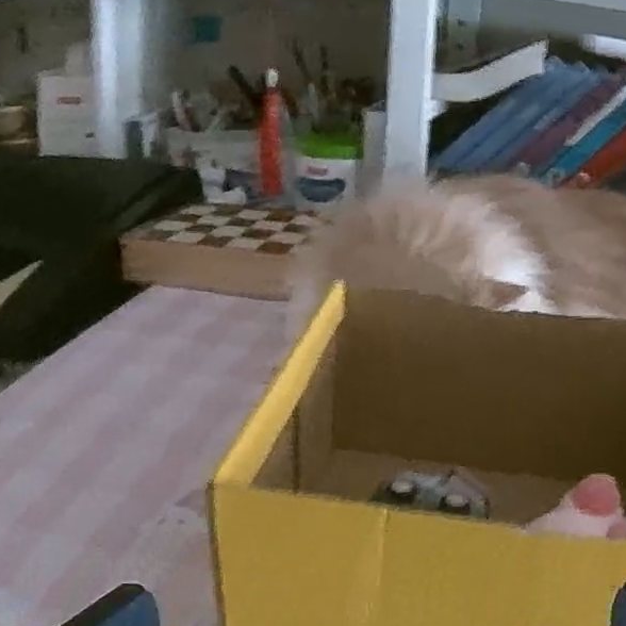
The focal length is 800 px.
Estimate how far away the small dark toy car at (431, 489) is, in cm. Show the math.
Real size ≈ 5.6 cm
Edge pixels: (385, 483), (488, 498)
Size in pixels = √((488 - 385)² + (498 - 483)²) = 104 px
Distance = focal length · real size / size in pixels = 800 · 5.6 / 104 = 43.1 cm
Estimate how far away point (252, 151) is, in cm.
96.6
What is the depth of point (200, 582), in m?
0.397
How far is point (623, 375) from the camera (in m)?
0.456
